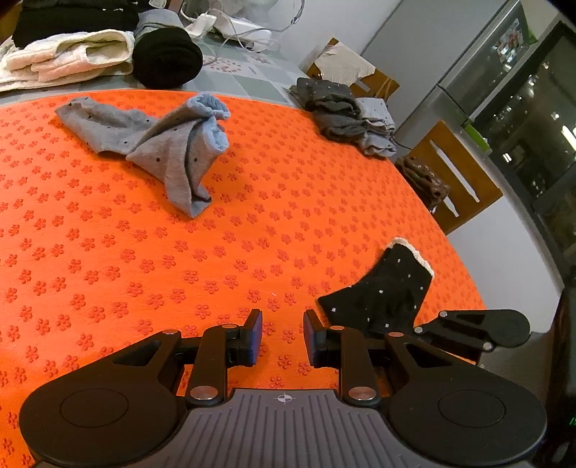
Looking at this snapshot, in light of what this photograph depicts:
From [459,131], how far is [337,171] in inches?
62.18

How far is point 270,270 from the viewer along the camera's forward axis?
0.241 meters

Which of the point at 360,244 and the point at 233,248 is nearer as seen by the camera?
the point at 233,248

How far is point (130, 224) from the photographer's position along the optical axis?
198 mm

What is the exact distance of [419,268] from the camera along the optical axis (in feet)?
1.008

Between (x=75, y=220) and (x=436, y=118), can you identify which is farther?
(x=436, y=118)

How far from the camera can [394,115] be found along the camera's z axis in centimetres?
116.2

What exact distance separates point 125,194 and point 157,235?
2.13 inches

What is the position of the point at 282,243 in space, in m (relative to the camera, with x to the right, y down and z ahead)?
(-0.001, -0.007, 0.266)

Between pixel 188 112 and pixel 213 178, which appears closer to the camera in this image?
pixel 188 112

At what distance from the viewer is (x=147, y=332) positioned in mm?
163

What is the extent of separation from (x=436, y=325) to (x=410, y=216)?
29.6 centimetres

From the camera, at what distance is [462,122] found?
4.265 ft

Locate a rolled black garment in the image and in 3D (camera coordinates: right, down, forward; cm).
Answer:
(166,58), at (-16.7, -27.2, 28.3)

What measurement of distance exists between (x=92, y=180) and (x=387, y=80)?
1.112 metres

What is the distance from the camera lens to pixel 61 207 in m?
0.171

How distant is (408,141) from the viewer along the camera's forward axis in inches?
46.43

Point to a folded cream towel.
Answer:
(68,58)

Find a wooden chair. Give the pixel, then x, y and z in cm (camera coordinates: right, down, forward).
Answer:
(454, 180), at (71.1, -29.4, 94.3)

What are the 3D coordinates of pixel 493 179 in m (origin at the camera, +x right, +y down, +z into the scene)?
(1.330, -0.450, 1.291)
